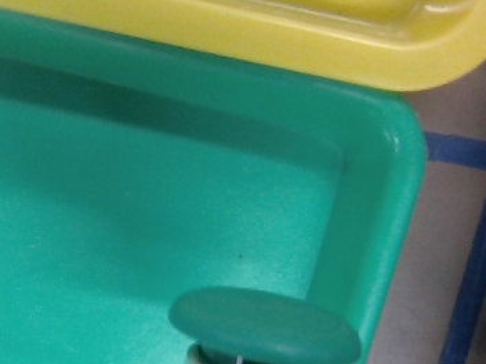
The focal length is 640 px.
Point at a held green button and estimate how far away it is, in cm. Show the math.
Position in the image: (263, 327)
Opposite edges: (172, 304), (360, 351)
Apparent span = sqrt((360 - 172)^2 + (351 - 304)^2) = 194 px
Real span: about 4.3 cm
Depth = focal length * real span / apparent span = 640 * 4.3 / 194 = 14.2 cm
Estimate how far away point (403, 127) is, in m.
0.208
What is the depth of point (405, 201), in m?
0.212
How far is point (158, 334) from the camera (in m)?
0.247
